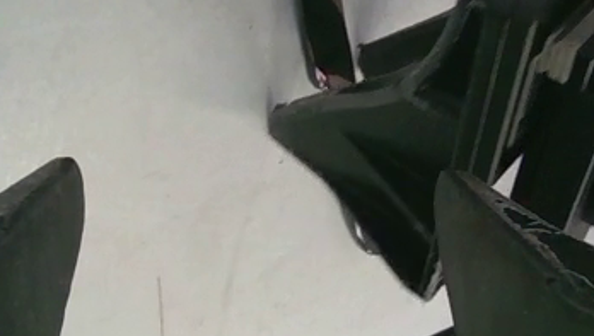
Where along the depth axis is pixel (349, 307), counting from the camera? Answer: It's roughly 34.6 centimeters from the lens.
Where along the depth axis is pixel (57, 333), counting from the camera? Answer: It's roughly 13.3 centimeters from the lens.
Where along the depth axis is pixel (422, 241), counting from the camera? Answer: It's roughly 21.6 centimeters from the lens.
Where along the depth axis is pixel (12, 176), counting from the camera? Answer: It's roughly 18.2 centimeters from the lens.
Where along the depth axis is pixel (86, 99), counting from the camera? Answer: It's roughly 19.1 centimeters from the lens.
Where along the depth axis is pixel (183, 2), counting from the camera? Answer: It's roughly 20.5 centimeters from the lens.
